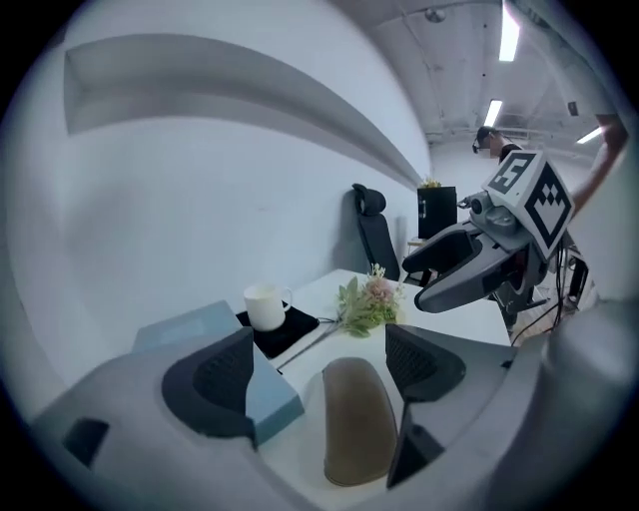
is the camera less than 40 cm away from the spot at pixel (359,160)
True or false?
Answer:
false
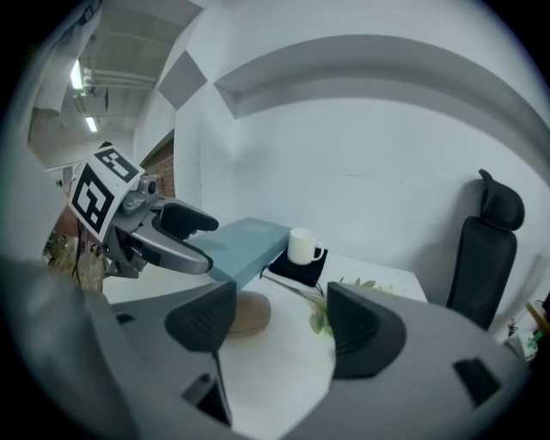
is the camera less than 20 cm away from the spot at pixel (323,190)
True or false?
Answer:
false
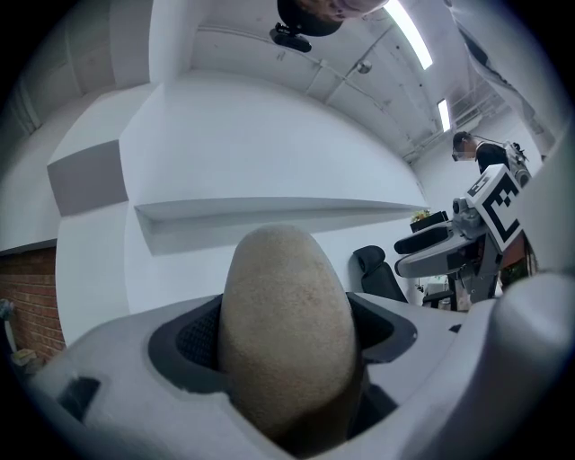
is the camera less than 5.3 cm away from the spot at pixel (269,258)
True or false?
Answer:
false
